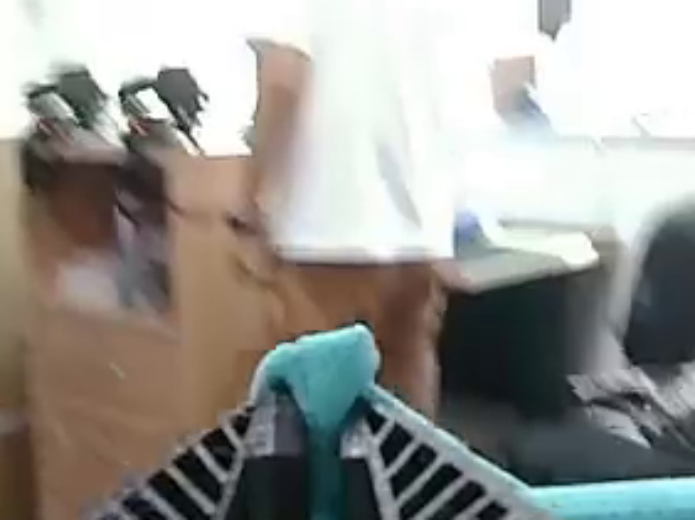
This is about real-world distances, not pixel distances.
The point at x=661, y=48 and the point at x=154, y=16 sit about 1.26 metres from each other.
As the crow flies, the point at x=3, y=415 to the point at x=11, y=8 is 0.94 metres.
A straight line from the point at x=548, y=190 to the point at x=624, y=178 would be 0.20 metres long.
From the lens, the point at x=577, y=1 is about 2.60 metres away.
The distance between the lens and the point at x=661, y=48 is 2.47 metres.
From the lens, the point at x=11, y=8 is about 2.63 metres away.
